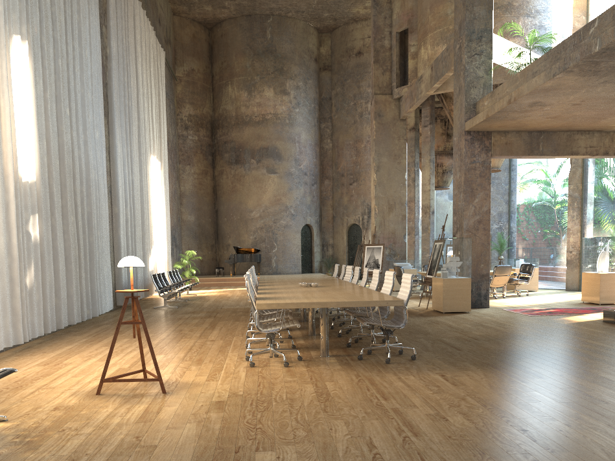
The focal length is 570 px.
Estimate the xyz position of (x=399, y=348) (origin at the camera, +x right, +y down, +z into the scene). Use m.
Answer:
(1.10, 1.41, 6.69)

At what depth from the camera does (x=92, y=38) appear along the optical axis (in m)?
12.4

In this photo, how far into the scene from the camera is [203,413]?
4.48 m

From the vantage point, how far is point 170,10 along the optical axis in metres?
25.2

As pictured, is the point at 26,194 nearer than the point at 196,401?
No

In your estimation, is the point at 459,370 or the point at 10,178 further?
the point at 10,178

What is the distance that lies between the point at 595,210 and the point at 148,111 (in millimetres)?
28274

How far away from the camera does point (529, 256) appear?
35588mm

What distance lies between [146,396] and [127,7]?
1358cm

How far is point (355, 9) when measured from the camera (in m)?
25.6

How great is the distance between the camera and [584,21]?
17406mm

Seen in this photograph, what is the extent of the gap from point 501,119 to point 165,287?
27.5ft

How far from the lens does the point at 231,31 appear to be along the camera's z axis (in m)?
26.3

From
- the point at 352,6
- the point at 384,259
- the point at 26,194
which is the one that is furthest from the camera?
the point at 352,6

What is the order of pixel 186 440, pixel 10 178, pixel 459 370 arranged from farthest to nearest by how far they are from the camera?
pixel 10 178, pixel 459 370, pixel 186 440

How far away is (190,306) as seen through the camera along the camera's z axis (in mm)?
14122

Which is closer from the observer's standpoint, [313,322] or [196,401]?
[196,401]

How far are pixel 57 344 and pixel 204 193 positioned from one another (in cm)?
1858

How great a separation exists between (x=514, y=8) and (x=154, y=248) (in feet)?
40.1

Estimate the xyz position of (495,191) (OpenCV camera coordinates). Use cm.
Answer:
(627, -128, 1931)

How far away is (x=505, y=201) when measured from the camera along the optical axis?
19337 mm

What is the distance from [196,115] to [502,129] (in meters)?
16.9

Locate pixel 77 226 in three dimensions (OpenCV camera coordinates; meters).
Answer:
(-4.26, -0.06, 10.68)
